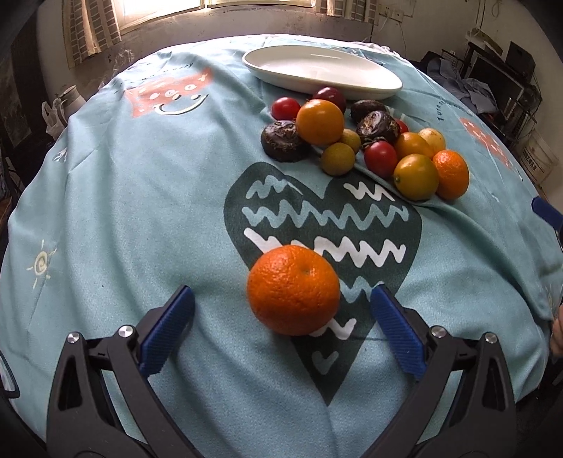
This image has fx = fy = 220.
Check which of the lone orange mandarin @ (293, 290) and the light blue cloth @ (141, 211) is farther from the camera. light blue cloth
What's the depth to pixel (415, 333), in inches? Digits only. 2.6
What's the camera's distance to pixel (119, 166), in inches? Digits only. 6.0
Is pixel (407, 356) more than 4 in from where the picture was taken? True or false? false
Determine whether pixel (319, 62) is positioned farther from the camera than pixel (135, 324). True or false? true
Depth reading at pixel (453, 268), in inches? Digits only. 4.6
